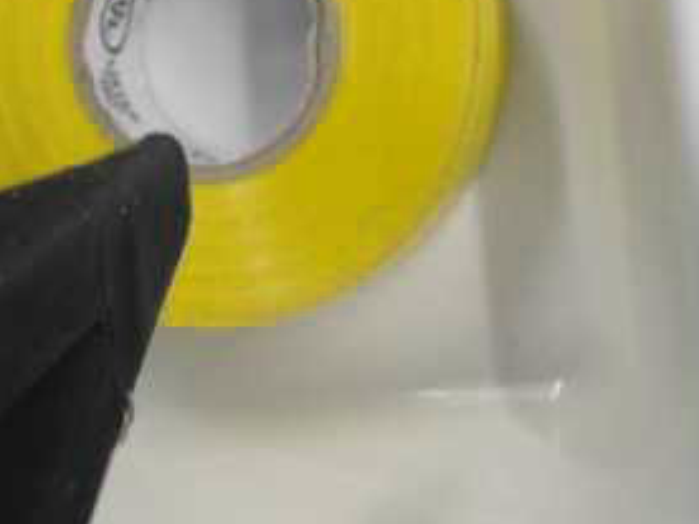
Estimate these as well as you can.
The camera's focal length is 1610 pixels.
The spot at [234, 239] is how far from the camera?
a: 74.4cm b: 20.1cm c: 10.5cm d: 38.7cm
b

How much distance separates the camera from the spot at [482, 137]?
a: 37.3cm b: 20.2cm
b

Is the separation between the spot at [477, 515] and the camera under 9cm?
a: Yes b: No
b

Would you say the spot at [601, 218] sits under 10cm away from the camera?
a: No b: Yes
a

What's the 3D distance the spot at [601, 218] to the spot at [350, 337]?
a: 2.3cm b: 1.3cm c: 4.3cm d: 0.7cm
c

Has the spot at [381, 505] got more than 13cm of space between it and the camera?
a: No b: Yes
b

